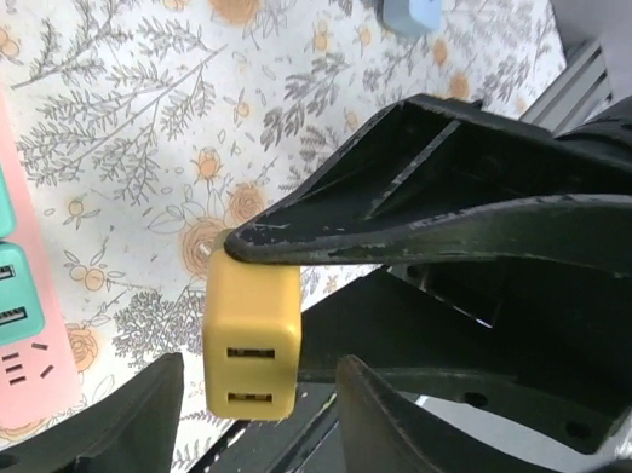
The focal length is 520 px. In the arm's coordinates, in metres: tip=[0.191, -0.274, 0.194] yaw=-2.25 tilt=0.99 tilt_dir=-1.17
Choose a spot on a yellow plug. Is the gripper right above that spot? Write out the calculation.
Yellow plug: at (252, 311)
Going straight down, the gripper lands at: (76, 316)
Error right in the picture ≈ -0.010 m (measured parallel to the ground, though from here the point appears right of the landing spot)
Error up in the picture ≈ 0.016 m
Picture right, in the arm's axes = (cos(yaw), sin(yaw)) = (cos(-2.25), sin(-2.25)) = (-0.628, -0.778)
Picture up, in the arm's axes = (-sin(yaw), cos(yaw)) = (0.778, -0.628)
Move = error right × picture right + error up × picture up = -0.010 × (-0.628, -0.778) + 0.016 × (0.778, -0.628) = (0.019, -0.002) m
New position = tip + move = (0.191, -0.274) + (0.019, -0.002) = (0.210, -0.276) m
Length of the move = √(0.019² + (-0.002)²) = 0.019 m
Lined up (within 0.02 m)? 0.019 < 0.02, so yes
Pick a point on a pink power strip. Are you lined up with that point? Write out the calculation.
Pink power strip: at (28, 368)
Going straight down, the gripper lands at: (76, 316)
Error right in the picture ≈ -0.031 m
Error up in the picture ≈ -0.022 m
Picture right, in the arm's axes = (cos(yaw), sin(yaw)) = (cos(-2.25), sin(-2.25)) = (-0.628, -0.778)
Picture up, in the arm's axes = (-sin(yaw), cos(yaw)) = (0.778, -0.628)
Move = error right × picture right + error up × picture up = -0.031 × (-0.628, -0.778) + (-0.022) × (0.778, -0.628) = (0.002, 0.038) m
New position = tip + move = (0.191, -0.274) + (0.002, 0.038) = (0.193, -0.236) m
Length of the move = √(0.002² + 0.038²) = 0.038 m
Lined up (within 0.02 m)? 0.038 ≥ 0.02, so no
